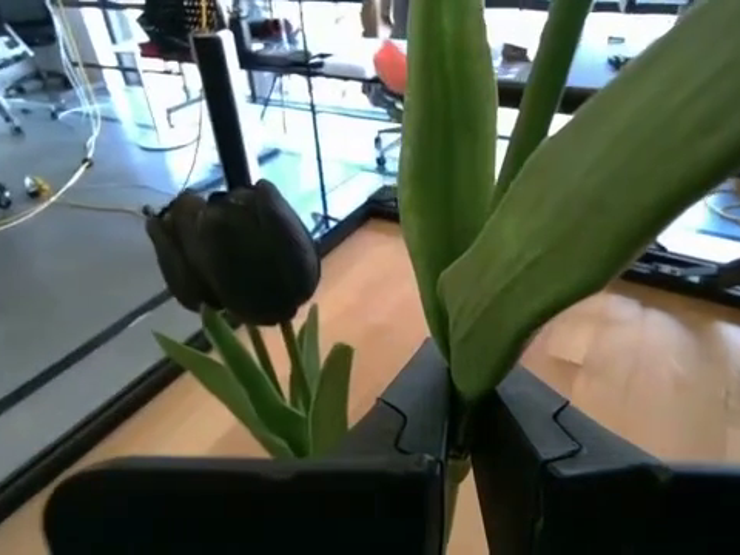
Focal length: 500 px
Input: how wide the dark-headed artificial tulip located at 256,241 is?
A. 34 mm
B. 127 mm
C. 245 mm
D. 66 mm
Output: A
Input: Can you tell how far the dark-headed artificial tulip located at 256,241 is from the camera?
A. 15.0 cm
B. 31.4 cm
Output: A
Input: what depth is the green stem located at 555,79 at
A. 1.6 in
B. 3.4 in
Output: B
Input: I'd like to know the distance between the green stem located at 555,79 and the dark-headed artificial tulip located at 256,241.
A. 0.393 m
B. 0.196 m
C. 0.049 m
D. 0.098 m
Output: D
